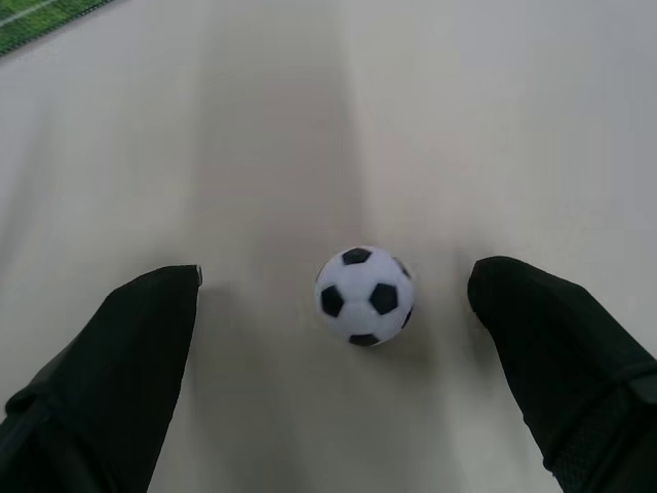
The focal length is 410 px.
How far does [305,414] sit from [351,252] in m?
0.038

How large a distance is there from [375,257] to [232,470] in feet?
0.179

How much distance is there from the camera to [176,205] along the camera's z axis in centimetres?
11.7

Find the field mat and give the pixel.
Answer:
(41,15)

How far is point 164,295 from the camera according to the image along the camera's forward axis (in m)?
0.079

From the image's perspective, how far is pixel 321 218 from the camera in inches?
4.44

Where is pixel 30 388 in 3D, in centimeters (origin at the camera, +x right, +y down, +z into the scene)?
(-4.1, 2.0, 5.7)

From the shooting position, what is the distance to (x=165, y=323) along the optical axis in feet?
0.259

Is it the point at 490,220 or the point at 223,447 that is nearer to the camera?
the point at 223,447

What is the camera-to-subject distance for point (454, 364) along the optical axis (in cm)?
9.5

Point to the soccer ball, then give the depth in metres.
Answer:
(364,296), 0.086 metres

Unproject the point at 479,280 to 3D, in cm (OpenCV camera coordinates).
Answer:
(3.4, 0.7, 8.7)

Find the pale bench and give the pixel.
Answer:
(462, 123)

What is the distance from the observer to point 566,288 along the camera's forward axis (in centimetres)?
7.2

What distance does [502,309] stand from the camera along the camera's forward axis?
82mm

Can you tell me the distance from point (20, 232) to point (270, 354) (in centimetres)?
8.2

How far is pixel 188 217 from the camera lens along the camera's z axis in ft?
0.379

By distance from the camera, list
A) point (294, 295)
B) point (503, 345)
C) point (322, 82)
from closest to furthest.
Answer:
1. point (503, 345)
2. point (294, 295)
3. point (322, 82)

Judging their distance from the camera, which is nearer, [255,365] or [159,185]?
[255,365]

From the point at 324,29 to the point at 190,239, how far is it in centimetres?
9.0
